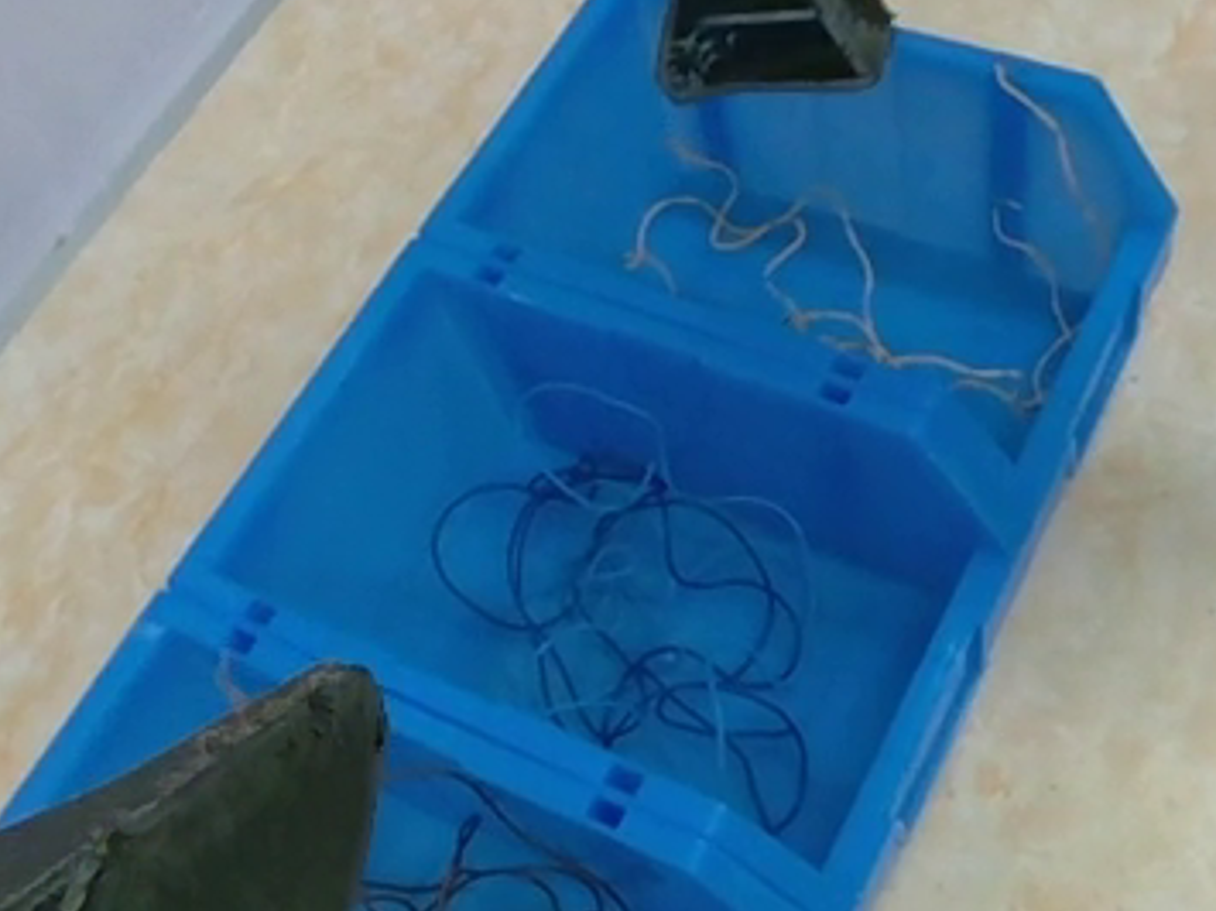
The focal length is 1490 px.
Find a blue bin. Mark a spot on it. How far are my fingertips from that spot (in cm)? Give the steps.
Where the fingertips would meet: at (804, 700), depth ≈ 14.9 cm
Blue bin: at (666, 200), depth ≈ 66.4 cm
Forward = object depth - fingertip depth = 66.4 - 14.9 = 51.5 cm
Right of the fingertips ≈ -6.2 cm
Down from the fingertips ≈ -15.7 cm
Straight-line distance = √(forward² + right² + down²) = √(51.5² + (-6.2)² + (-15.7)²) = 54.2 cm
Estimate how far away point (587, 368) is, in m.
0.53
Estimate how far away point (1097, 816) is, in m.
0.52
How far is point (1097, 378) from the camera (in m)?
0.55
